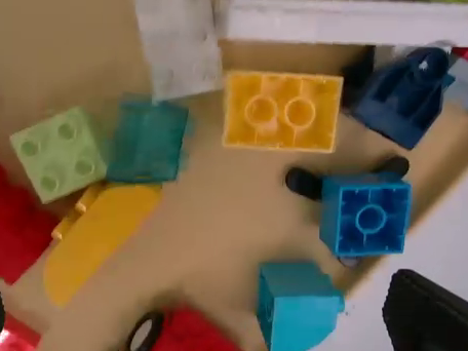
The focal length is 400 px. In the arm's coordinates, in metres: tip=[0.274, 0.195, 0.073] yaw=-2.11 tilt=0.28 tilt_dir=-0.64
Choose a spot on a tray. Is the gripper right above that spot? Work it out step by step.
Tray: at (216, 219)
Where the gripper would land: (188, 182)
Offset right in the image ~ 0.014 m
Offset up in the image ~ -0.019 m
Image right, in the arm's axes = (cos(yaw), sin(yaw)) = (cos(-2.11), sin(-2.11)) = (-0.513, -0.858)
Image up, in the arm's axes = (-sin(yaw), cos(yaw)) = (0.858, -0.513)
Move = offset right * image right + offset up * image up = 0.014 * (-0.513, -0.858) + (-0.019) * (0.858, -0.513) = (-0.023, -0.002) m
Goal = tip + move = (0.274, 0.195) + (-0.023, -0.002) = (0.251, 0.193) m
Length of the move = sqrt((-0.023)**2 + (-0.002)**2) = 0.023 m
Lined up (within 0.02 m)? 0.023 >= 0.02, so no
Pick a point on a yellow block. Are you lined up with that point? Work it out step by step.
Yellow block: at (282, 112)
Where the gripper would land: (188, 182)
Offset right in the image ~ 0.038 m
Offset up in the image ~ 0.037 m
Image right, in the arm's axes = (cos(yaw), sin(yaw)) = (cos(-2.11), sin(-2.11)) = (-0.513, -0.858)
Image up, in the arm's axes = (-sin(yaw), cos(yaw)) = (0.858, -0.513)
Move = offset right * image right + offset up * image up = 0.038 * (-0.513, -0.858) + 0.037 * (0.858, -0.513) = (0.012, -0.052) m
Goal = tip + move = (0.274, 0.195) + (0.012, -0.052) = (0.286, 0.143) m
Length of the move = sqrt(0.012**2 + (-0.052)**2) = 0.053 m
Lined up (within 0.02 m)? 0.053 >= 0.02, so no
